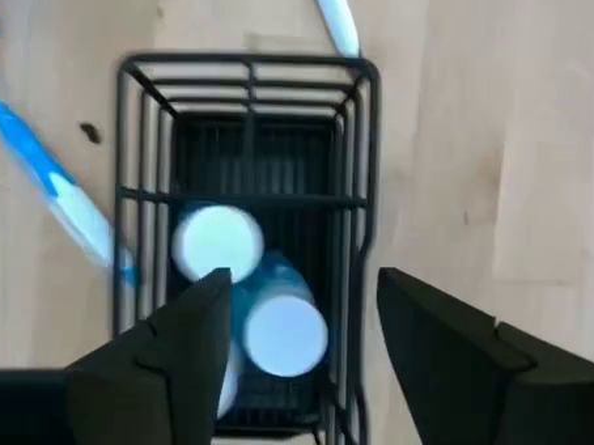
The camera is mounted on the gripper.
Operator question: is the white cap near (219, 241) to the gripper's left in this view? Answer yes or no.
Yes

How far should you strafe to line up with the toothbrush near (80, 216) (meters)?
Best guess: 0.10 m to the left.

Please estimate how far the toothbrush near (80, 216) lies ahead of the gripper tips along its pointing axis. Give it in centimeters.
Still 10 cm.

